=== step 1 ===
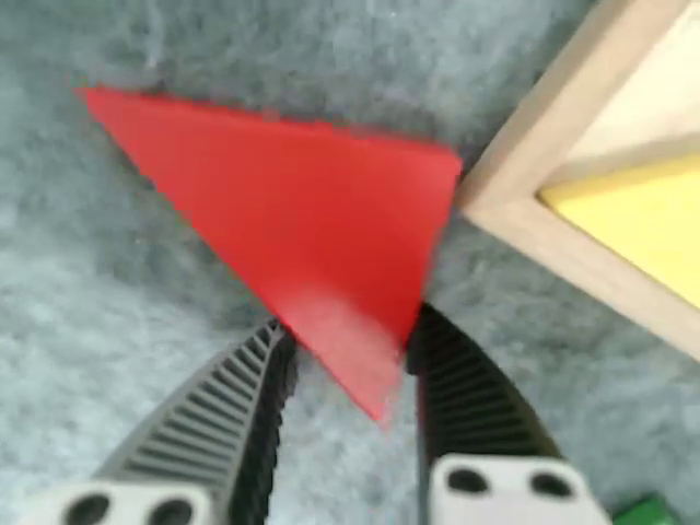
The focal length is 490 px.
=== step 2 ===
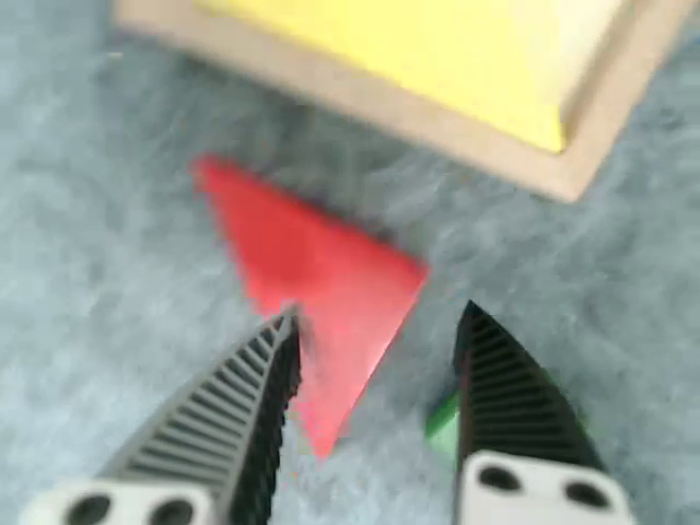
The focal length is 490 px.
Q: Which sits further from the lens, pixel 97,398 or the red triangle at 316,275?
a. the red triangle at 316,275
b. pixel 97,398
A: b.
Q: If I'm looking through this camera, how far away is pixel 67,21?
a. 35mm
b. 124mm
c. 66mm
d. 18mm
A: b.
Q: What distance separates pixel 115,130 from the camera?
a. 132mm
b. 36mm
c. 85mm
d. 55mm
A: a.
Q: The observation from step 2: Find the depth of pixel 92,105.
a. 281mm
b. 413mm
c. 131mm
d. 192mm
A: c.
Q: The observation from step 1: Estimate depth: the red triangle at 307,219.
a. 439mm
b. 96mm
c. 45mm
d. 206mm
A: b.
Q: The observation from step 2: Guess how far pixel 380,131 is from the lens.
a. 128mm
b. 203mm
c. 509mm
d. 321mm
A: a.
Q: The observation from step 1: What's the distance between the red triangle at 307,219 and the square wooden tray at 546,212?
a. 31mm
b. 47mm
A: b.
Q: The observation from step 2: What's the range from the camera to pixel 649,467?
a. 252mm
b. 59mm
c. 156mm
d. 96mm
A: c.
